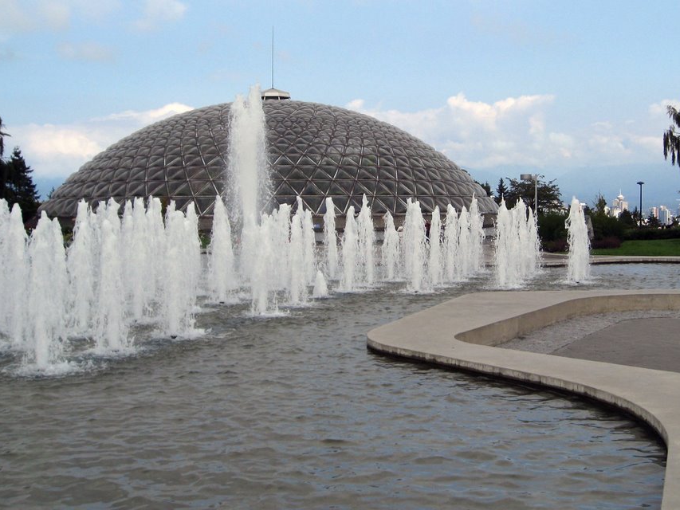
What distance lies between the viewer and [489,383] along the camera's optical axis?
27.6ft

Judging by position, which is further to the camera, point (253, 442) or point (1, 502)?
point (253, 442)

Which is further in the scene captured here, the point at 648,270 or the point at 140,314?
the point at 648,270

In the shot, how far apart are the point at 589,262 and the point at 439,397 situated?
15.2 m

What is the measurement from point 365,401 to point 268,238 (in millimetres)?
8489

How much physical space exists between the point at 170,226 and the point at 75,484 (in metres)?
10.1

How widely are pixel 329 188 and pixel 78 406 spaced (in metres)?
31.8

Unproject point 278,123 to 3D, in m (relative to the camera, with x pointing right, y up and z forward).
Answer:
(-3.49, 7.51, 44.26)

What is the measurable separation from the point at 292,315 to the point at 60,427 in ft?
23.8

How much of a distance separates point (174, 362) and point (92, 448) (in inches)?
132

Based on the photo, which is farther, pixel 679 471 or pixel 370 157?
pixel 370 157

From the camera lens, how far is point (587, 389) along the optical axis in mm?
7646

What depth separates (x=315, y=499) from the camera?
538 centimetres

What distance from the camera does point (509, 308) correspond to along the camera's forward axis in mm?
13042

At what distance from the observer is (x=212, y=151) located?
41574mm

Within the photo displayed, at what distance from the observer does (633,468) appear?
5.88 meters

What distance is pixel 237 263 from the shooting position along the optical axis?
24064mm

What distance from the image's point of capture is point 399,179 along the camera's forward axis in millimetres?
41790

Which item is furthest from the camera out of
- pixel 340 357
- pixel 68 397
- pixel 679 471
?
pixel 340 357

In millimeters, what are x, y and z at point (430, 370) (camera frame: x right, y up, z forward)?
(1062, -1355, 9060)

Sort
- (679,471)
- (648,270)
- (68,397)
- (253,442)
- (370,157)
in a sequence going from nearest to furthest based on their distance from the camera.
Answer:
(679,471) < (253,442) < (68,397) < (648,270) < (370,157)

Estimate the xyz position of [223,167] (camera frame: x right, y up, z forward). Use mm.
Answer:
(-5995, 4499, 40152)

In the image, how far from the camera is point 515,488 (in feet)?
18.0
